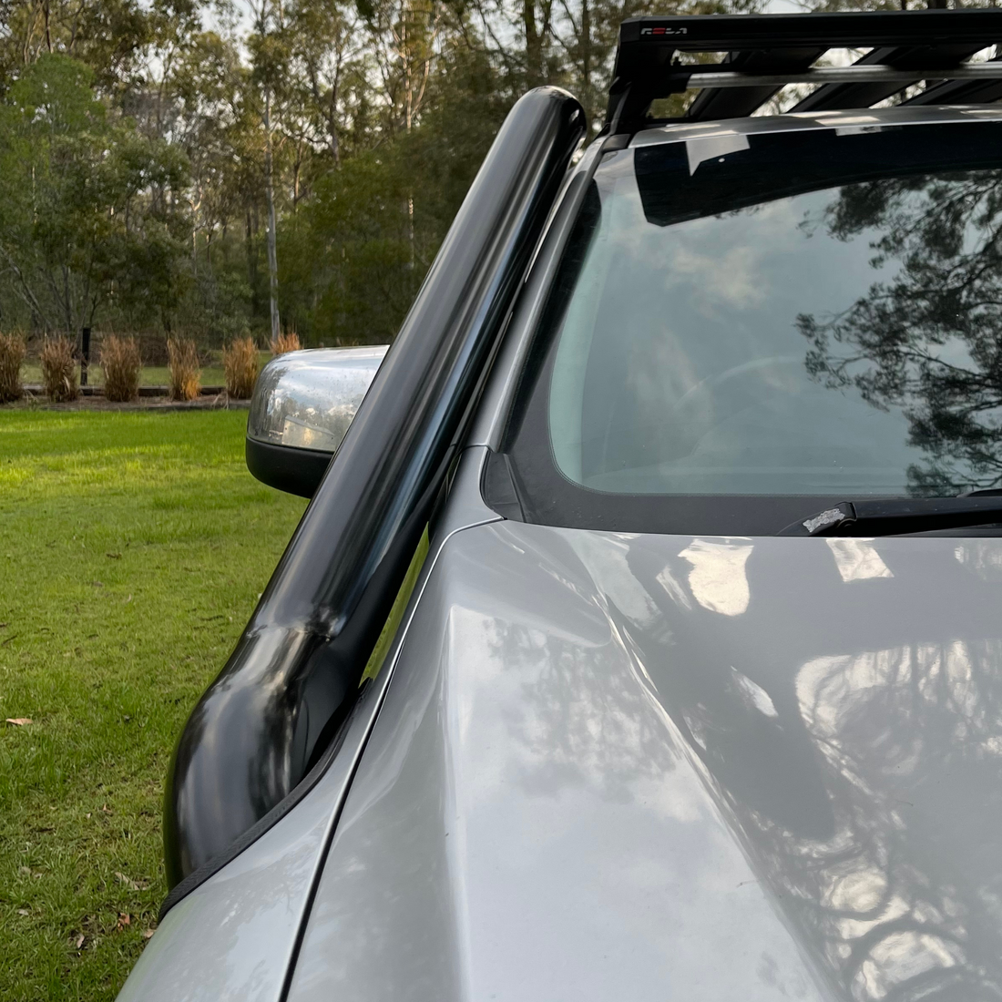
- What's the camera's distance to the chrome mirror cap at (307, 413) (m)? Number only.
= 2.02
